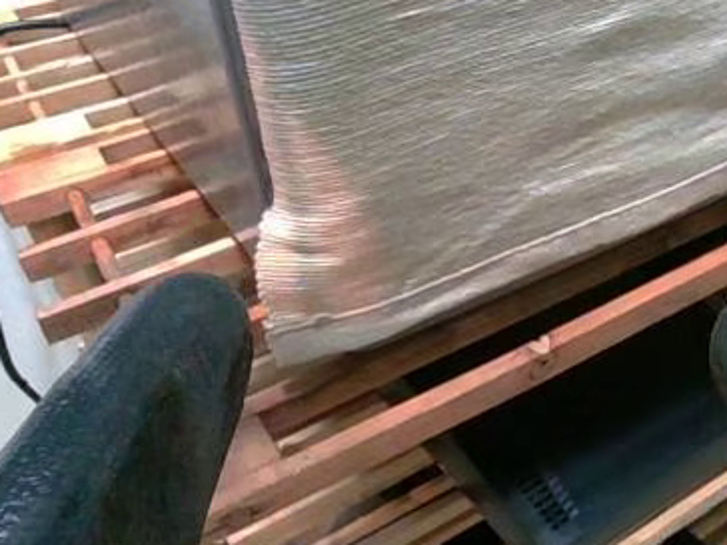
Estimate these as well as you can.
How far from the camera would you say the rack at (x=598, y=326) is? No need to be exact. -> 28 cm
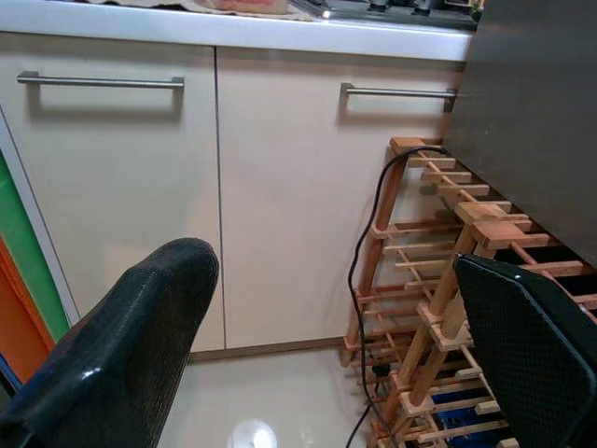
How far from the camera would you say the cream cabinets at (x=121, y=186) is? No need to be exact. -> 61 cm
